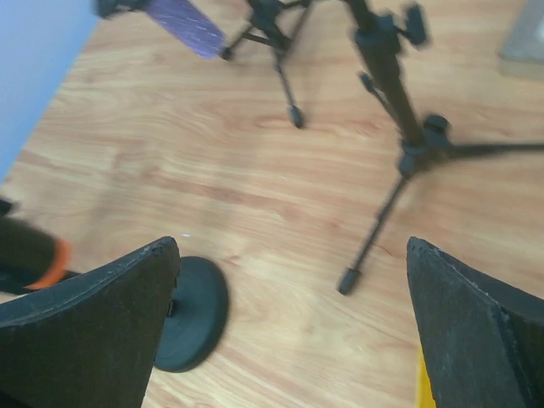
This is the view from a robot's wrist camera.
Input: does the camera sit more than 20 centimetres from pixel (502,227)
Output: yes
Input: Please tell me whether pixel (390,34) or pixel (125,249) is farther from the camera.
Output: pixel (125,249)
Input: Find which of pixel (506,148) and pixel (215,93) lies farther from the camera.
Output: pixel (215,93)
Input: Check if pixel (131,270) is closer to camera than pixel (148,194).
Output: yes
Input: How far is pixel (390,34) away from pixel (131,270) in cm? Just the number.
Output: 15.6
